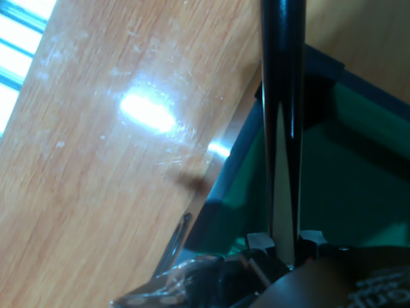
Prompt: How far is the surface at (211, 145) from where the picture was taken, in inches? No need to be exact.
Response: 12 in.

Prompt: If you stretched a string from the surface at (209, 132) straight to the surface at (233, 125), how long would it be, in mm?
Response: 27 mm.

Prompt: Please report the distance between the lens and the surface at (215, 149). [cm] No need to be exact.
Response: 30 cm.

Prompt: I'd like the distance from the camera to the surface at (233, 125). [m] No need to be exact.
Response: 0.28 m.

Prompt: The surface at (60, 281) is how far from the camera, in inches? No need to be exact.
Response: 12 in.

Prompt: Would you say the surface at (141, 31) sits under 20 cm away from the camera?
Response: No.

